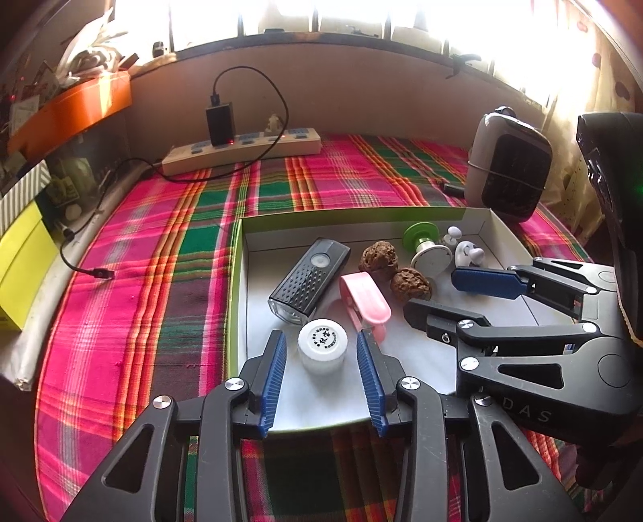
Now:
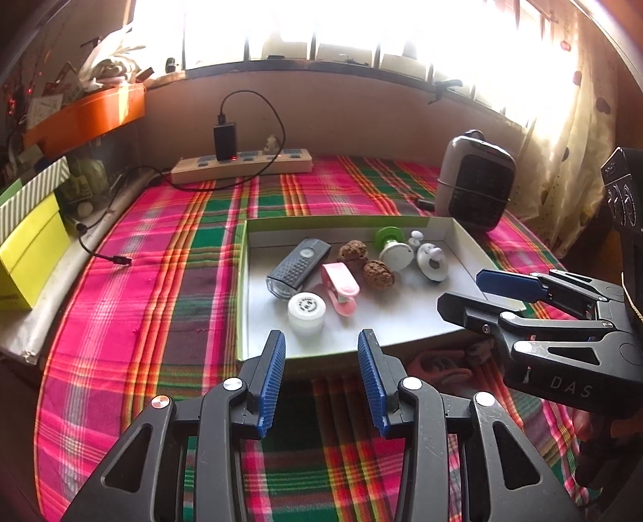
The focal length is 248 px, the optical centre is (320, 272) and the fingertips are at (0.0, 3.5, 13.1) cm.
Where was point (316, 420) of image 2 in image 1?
[336, 478]
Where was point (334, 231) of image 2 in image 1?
[352, 227]
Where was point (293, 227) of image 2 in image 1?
[302, 224]
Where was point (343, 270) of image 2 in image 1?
[368, 284]
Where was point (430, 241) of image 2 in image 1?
[465, 236]
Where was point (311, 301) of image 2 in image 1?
[328, 331]
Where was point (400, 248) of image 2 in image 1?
[437, 251]
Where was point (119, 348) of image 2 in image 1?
[103, 384]
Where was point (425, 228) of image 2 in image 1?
[460, 221]
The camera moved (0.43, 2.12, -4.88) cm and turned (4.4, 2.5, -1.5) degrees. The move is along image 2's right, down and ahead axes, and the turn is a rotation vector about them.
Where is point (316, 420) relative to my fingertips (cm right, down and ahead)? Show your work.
Same point in image 1: (336, 478)
Lens distortion: too large to triangulate
Estimated depth ≈ 13.4 cm
Right of the camera ≈ -0.3 cm
Down from the camera ≈ 9.1 cm
Offset = (right, down, depth) - fingertips = (-0.3, 9.1, 13.4) - (0.0, 3.5, 13.1) = (-0.3, 5.6, 0.3) cm
Between the fingers? no
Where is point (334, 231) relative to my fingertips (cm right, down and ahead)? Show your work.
Same point in image 1: (352, 227)
Lens distortion: small
With the camera's turn undone = (352, 227) rotated by (-4.4, -2.5, 1.5) degrees = (342, 247)
Disparity in y = 247 - 231 = 16 px
Pixels from centre = 247 - 272 = -25 px
Depth = (focal length · move down - pixels from centre · move ahead) / disparity = (248 · 2.12 - (-25) · (-4.88)) / 16 = (525.76 - 122) / 16 = 403.76 / 16 = 25.2 cm
Right of the camera = (x - centre x) · depth / focal length = (334 - 320) · 25.2 / 248 = 1.4 cm
Down from the camera = (y - centre y) · depth / focal length = (231 - 272) · 25.2 / 248 = -4.2 cm
Offset = (right, down, depth) - fingertips = (1.4, -4.2, 25.2) - (0.0, 3.5, 13.1) = (1.4, -7.7, 12.1) cm
Between the fingers? no
